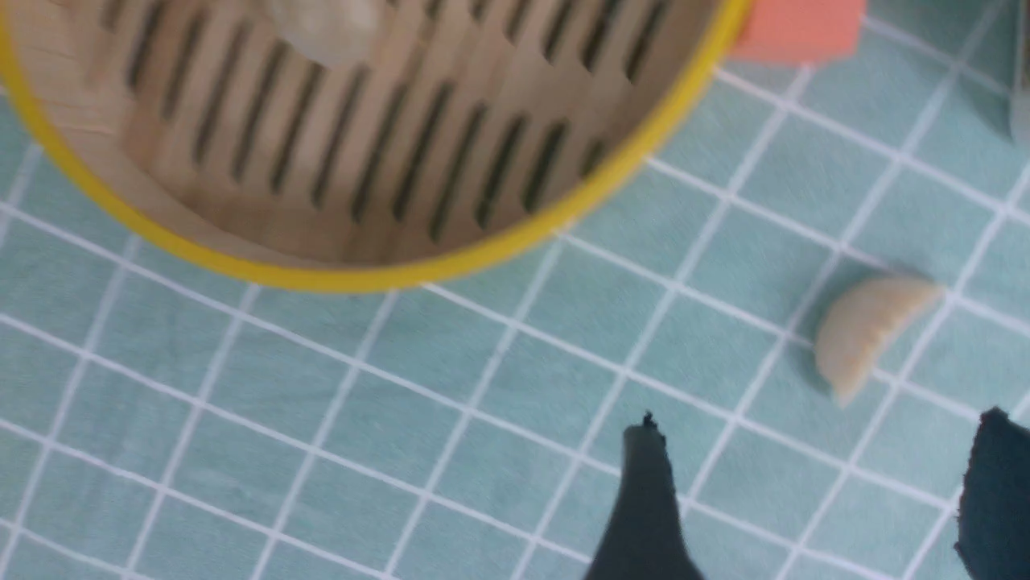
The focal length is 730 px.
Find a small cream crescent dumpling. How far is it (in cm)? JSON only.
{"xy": [871, 315], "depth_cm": 27.2}
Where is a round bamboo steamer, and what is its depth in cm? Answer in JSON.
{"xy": [366, 176], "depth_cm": 25.2}
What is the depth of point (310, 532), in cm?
29.5
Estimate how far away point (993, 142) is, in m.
0.27
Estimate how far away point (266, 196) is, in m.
0.25
